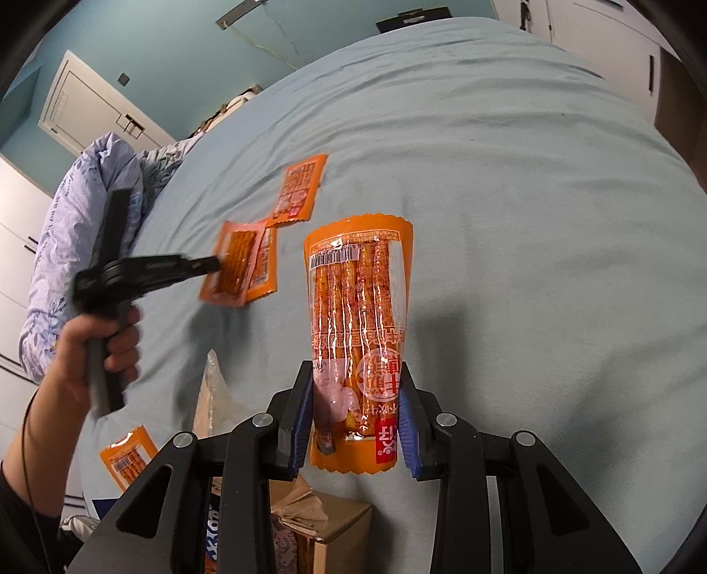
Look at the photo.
how far is it pixel (492, 225) to pixel (256, 257)
(in m) Return JSON.
Answer:
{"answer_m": 0.245}
Depth reading at pixel (516, 138), in m? Return JSON.
Answer:
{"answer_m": 0.202}
Depth reading at pixel (256, 257), in m? Return JSON.
Answer:
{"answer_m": 0.296}
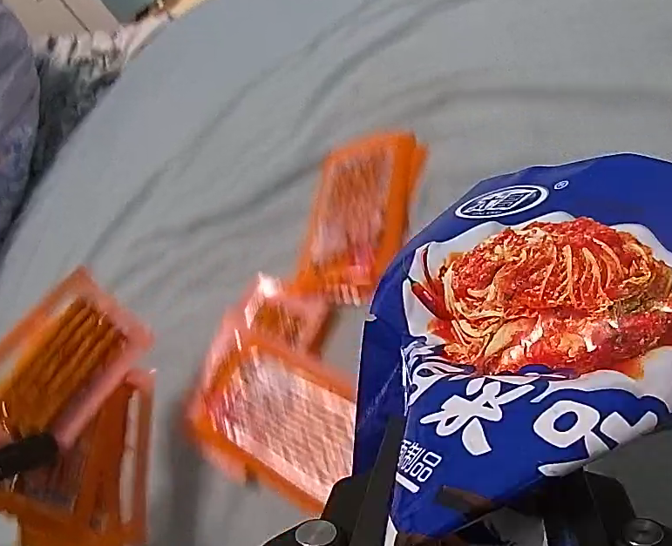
how far is it pixel (413, 120) to pixel (668, 106)
(in m) Return JSON.
Answer:
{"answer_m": 0.163}
Depth reading at pixel (62, 165), in m? Return JSON.
Answer:
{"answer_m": 0.805}
Depth reading at pixel (302, 33), in m? Return JSON.
Answer:
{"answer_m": 0.529}
